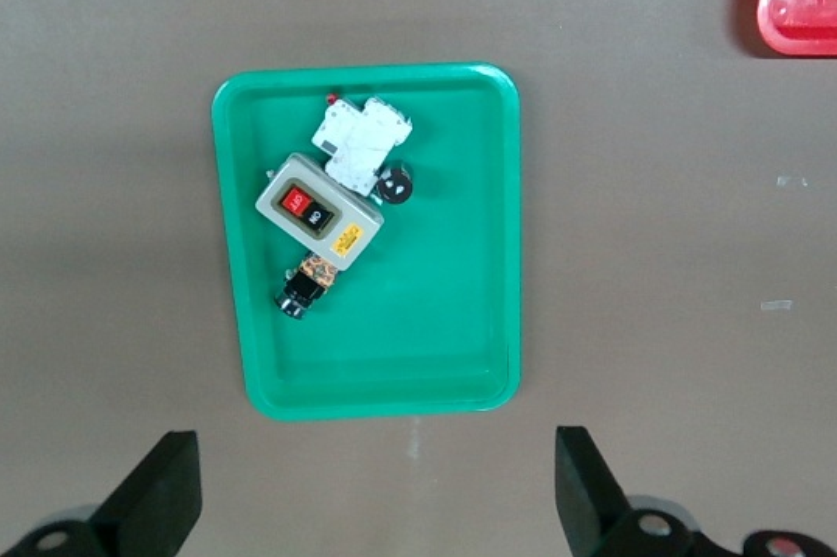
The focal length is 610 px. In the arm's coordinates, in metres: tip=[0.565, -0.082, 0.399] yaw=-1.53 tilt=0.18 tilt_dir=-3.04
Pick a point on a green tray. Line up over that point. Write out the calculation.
Green tray: at (416, 330)
Where the gripper would land: (400, 173)
Gap right in the image ≈ 0.009 m
Gap up in the image ≈ -0.168 m
Image right, in the arm's axes = (cos(yaw), sin(yaw)) = (cos(-1.53), sin(-1.53)) = (0.041, -0.999)
Image up, in the arm's axes = (-sin(yaw), cos(yaw)) = (0.999, 0.041)
Move = gap right × image right + gap up × image up = 0.009 × (0.041, -0.999) + (-0.168) × (0.999, 0.041) = (-0.167, -0.016) m
New position = tip + move = (0.565, -0.082) + (-0.167, -0.016) = (0.398, -0.098) m
Distance to move = √((-0.167)² + (-0.016)²) = 0.168 m
Lined up already (within 0.02 m)? 0.168 ≥ 0.02, so no
